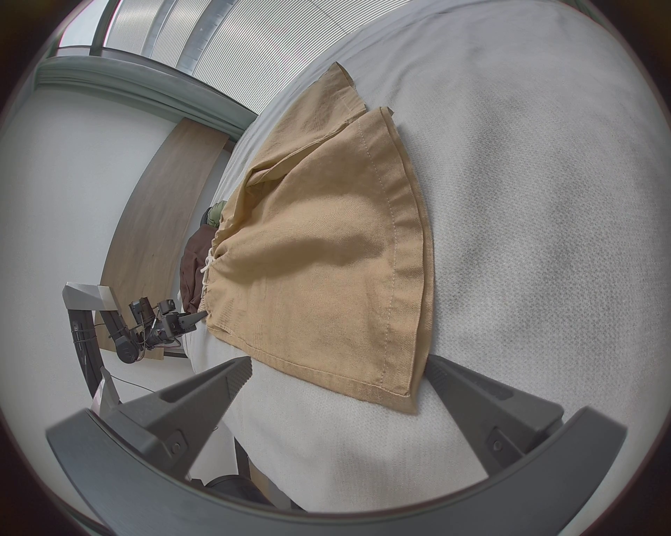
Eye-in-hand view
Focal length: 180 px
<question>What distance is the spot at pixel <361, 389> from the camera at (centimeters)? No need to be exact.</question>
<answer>Somewhere near 10 cm.</answer>
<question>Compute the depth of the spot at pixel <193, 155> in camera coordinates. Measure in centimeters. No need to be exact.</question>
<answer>About 87 cm from the camera.</answer>
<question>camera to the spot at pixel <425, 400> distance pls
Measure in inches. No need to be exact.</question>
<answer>The camera is 3 in from the spot at pixel <425, 400>.</answer>
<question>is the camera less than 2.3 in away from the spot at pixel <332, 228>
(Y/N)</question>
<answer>N</answer>
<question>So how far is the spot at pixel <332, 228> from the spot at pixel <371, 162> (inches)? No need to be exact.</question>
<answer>I'd say 2 in.</answer>
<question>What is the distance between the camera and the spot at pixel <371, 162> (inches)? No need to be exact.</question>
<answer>The spot at pixel <371, 162> sits about 4 in away.</answer>
